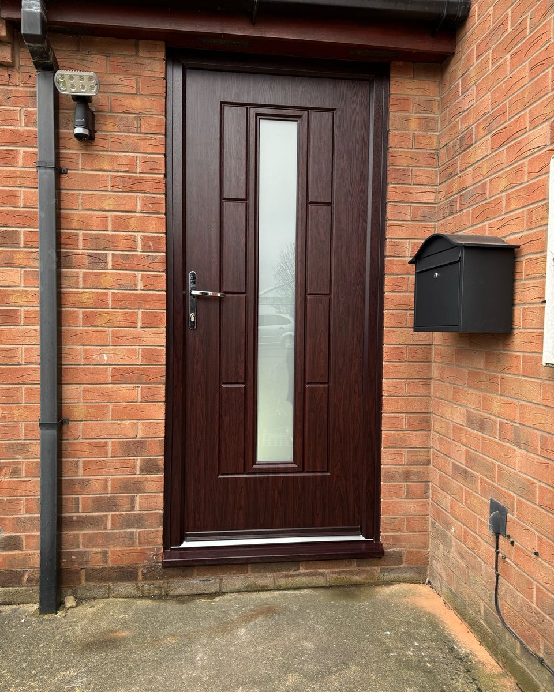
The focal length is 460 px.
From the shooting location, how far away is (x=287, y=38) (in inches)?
85.6

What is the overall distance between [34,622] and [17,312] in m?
1.46

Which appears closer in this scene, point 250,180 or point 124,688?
point 124,688

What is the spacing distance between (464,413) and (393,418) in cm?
40

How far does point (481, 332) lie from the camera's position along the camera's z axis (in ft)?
6.20

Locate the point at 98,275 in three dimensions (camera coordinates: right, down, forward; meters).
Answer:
(-0.89, -0.35, 2.27)

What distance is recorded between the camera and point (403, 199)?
241 centimetres

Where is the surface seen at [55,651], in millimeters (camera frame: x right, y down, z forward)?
(-935, 1288, 1919)

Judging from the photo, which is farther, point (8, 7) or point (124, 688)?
point (8, 7)

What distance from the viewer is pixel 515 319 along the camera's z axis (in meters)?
1.81

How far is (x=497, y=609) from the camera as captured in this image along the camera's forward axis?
1893 mm

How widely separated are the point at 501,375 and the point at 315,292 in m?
1.01

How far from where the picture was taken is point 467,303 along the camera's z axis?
1.81 metres

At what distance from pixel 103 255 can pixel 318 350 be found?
1.21 m

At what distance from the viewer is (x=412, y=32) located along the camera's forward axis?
87.7 inches

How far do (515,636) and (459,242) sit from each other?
1.57 metres

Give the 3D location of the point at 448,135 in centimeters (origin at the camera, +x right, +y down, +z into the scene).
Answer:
(88, -107, 233)

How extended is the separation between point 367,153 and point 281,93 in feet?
1.80

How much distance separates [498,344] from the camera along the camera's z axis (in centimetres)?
192

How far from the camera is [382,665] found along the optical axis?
184 cm
